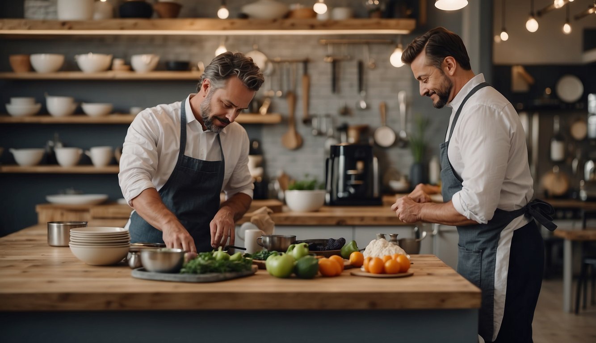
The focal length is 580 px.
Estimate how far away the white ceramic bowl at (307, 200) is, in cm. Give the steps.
Endpoints: (284, 198), (325, 198)
Actual span ≈ 32.2 cm
Span in pixels = 325 − 284 = 41 px
Distance = focal length × actual span / span in pixels = 580 × 32.2 / 41 = 455.5 cm
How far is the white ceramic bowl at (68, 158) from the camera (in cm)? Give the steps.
Endpoints: (54, 152), (83, 152)
Actual span ≈ 26.6 cm
Span in pixels = 83 − 54 = 29 px
Distance = focal length × actual span / span in pixels = 580 × 26.6 / 29 = 532.0 cm
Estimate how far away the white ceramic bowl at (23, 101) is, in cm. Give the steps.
Endpoints: (9, 100), (35, 100)
Actual span ≈ 24.3 cm
Span in pixels = 35 − 9 = 26 px
Distance = focal length × actual span / span in pixels = 580 × 24.3 / 26 = 542.1 cm
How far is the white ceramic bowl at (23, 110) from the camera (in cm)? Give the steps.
Endpoints: (5, 108), (41, 108)
Actual span ≈ 33.1 cm
Span in pixels = 41 − 5 = 36 px
Distance = focal length × actual span / span in pixels = 580 × 33.1 / 36 = 533.3 cm
